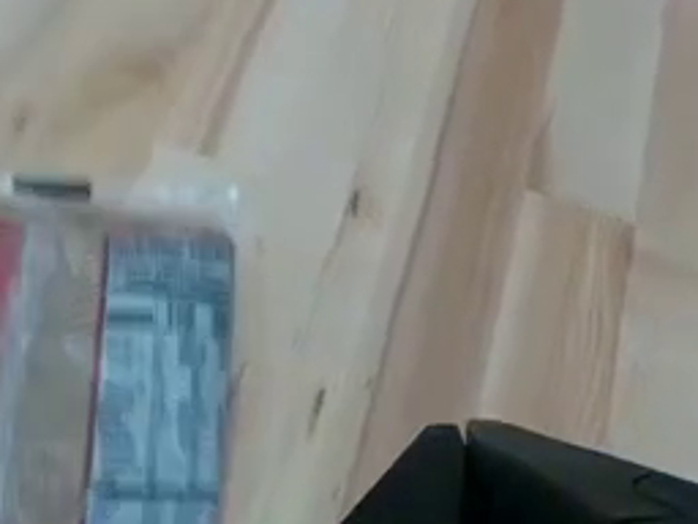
Estimate depth: the surface at column 102, row 55. I need it in centimeters. Tell me briefly. Answer: The distance from the camera to the surface at column 102, row 55 is 34.9 centimeters.
what is distance of the surface at column 293, row 268 to the camera
I need it in centimeters. Tell me briefly. Answer: In this image, the depth of the surface at column 293, row 268 is roughly 31.4 centimeters.
How far from the camera would you say the surface at column 459, row 20 is? I need it in centimeters. Tell me briefly. Answer: The distance between the lens and the surface at column 459, row 20 is 38.9 centimeters.
